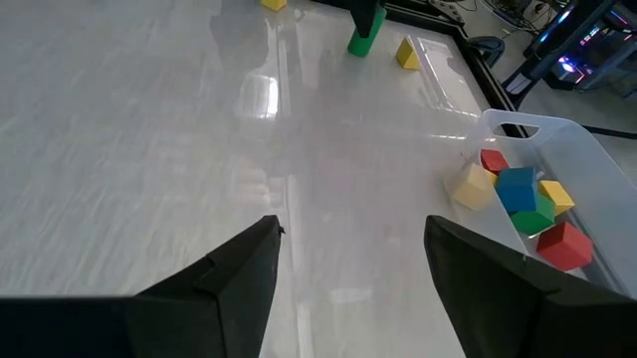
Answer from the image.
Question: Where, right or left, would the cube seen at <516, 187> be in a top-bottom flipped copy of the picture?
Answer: right

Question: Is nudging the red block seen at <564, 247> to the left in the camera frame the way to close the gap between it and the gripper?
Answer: yes

